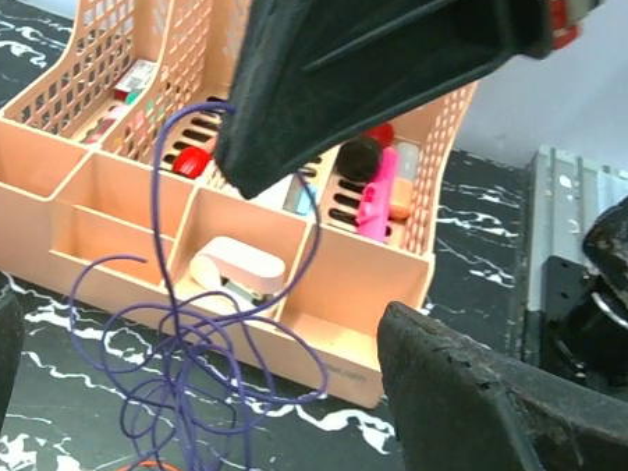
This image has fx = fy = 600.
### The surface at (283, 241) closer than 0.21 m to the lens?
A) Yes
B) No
B) No

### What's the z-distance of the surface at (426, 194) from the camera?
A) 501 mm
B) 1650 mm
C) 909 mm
A) 501 mm

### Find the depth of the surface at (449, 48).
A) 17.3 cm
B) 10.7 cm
A) 17.3 cm

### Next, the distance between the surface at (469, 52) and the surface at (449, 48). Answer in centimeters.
0.6 cm

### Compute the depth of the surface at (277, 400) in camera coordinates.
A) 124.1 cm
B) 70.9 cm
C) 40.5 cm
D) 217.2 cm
C) 40.5 cm

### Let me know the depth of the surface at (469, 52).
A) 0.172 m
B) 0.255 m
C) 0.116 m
A) 0.172 m

